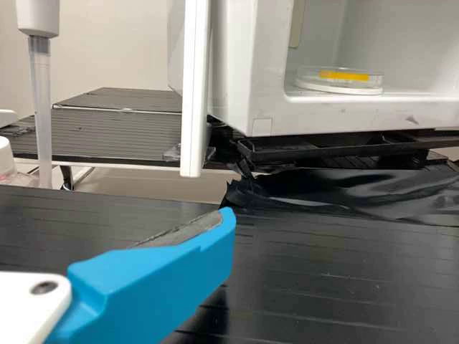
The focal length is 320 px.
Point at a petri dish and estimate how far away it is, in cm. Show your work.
Pixel: (361, 84)
Edge pixels: (296, 76), (381, 84)
Span in pixels = √((381 - 296)² + (84 - 76)²) = 85 px
Actual span ≈ 9.1 cm
Distance = focal length · actual span / span in pixels = 320 · 9.1 / 85 = 34.3 cm
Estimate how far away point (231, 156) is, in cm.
37.1
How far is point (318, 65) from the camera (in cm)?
56.6
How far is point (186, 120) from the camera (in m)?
0.31
